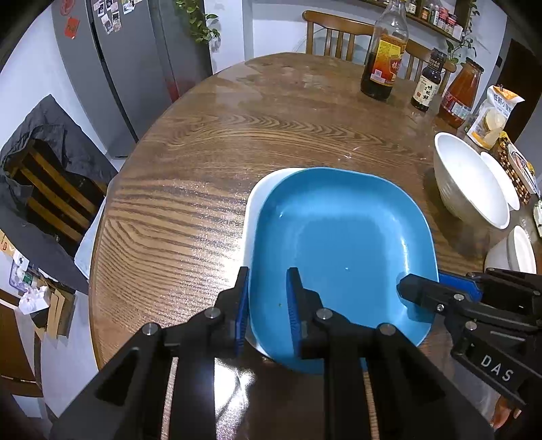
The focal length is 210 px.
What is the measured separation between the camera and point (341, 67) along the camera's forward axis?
0.40 metres

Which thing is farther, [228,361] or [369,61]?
[369,61]

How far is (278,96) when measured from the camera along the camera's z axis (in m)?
0.29

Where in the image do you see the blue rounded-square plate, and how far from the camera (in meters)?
(341,244), 0.141 meters

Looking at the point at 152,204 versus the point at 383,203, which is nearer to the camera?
the point at 383,203

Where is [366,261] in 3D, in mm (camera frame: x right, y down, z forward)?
(68, 29, 136)

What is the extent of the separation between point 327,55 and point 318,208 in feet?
3.98

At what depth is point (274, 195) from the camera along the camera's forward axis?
0.14 metres

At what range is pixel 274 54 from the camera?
1.422 feet

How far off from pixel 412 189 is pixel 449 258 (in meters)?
0.09

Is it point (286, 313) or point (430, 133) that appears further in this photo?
point (430, 133)

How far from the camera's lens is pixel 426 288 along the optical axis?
0.10 meters

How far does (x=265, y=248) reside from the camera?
0.13 m

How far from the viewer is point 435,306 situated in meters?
0.09

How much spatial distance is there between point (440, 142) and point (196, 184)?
0.29 meters

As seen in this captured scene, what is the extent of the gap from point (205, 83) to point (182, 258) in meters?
0.36

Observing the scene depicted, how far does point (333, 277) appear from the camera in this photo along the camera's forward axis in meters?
0.13

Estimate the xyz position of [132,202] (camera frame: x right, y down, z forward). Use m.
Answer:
(-0.151, -0.021, 0.188)
